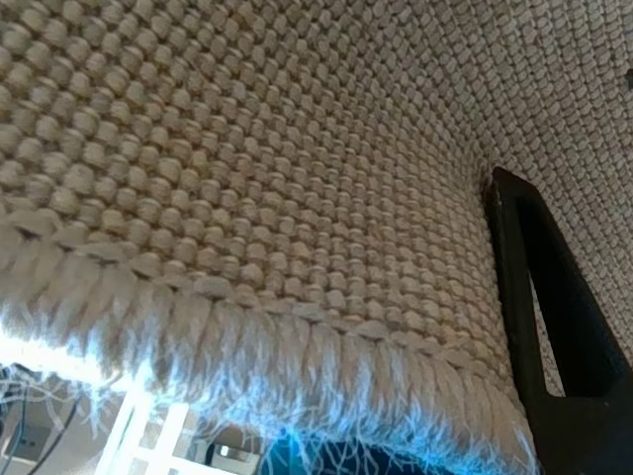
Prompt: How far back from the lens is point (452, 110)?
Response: Maybe 114 millimetres.

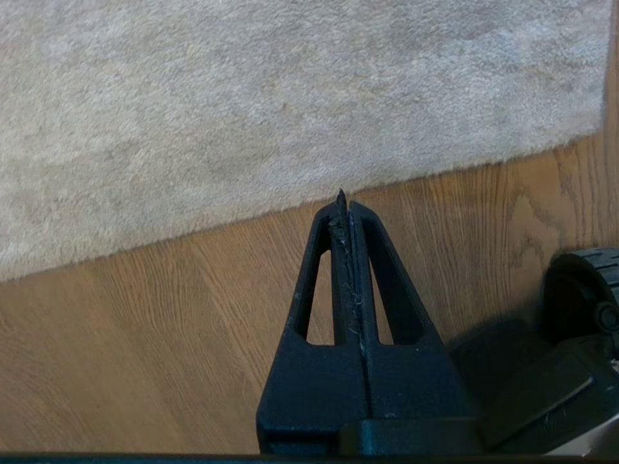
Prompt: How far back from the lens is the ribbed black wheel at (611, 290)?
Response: Maybe 430 millimetres.

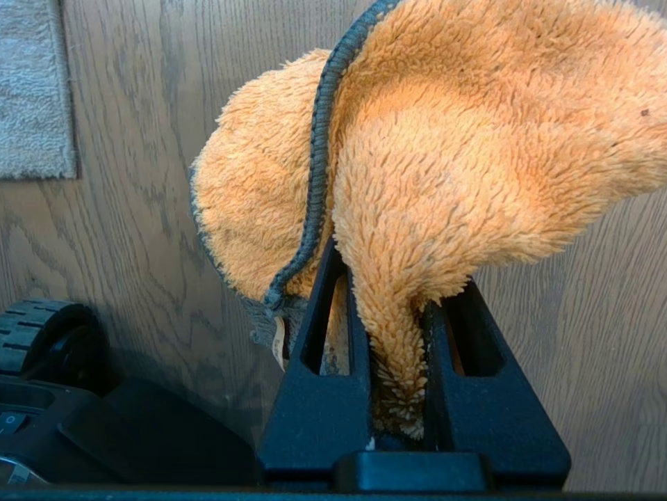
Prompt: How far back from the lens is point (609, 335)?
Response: Maybe 503 millimetres.

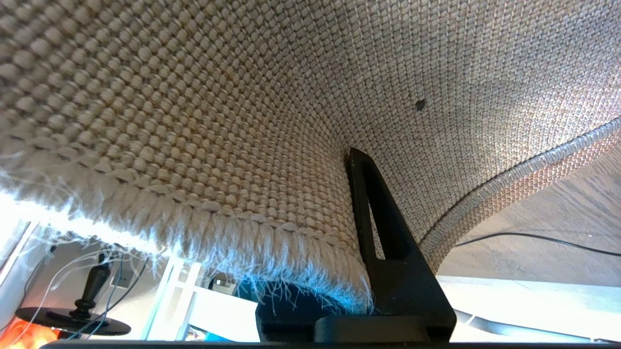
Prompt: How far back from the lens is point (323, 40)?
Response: Maybe 100 millimetres.

